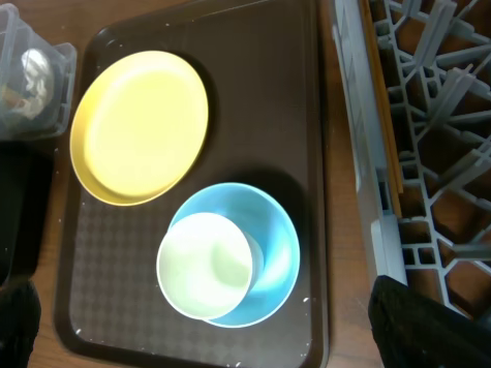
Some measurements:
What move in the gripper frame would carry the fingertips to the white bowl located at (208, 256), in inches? 0.3 right, 3.2 down, 5.3 forward
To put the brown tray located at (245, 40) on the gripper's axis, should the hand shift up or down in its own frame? up
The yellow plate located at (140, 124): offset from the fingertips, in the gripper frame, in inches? 2.8 left, 1.2 down, 12.7 forward
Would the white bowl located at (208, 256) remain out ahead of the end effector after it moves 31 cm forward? no
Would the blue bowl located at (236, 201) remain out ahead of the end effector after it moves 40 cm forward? no
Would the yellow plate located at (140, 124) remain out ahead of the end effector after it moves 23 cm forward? yes
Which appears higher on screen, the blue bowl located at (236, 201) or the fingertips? the blue bowl located at (236, 201)
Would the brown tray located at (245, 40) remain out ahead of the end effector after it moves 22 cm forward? yes
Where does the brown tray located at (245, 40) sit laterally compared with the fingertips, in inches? 2.0 right
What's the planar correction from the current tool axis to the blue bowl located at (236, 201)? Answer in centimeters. 3.5 right, 7.2 down
